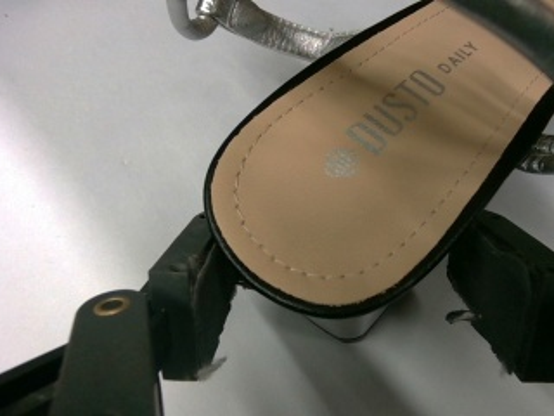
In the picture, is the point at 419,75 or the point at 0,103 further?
the point at 0,103

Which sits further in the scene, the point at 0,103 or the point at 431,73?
the point at 0,103

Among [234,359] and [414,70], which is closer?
[414,70]

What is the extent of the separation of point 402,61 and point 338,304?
2.43 inches

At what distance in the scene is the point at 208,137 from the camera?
0.148 meters

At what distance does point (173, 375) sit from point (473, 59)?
0.099 metres

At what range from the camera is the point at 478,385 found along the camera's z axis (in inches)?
4.18

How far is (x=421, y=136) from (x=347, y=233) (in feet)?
0.096

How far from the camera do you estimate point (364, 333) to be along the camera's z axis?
11.5cm

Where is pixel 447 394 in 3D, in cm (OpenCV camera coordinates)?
(5.0, 5.5, 10.7)

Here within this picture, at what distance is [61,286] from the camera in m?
0.133

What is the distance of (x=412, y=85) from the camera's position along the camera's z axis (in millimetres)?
87

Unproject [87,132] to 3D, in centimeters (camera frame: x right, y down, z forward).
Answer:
(-7.5, -3.0, 15.6)

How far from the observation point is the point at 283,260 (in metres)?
0.070

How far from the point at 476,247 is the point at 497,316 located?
1.5 centimetres

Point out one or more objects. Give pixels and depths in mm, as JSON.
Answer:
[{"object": "sandal", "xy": [352, 165], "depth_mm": 78}]

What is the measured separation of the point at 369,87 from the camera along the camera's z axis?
87 millimetres

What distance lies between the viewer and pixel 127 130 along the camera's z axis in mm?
154
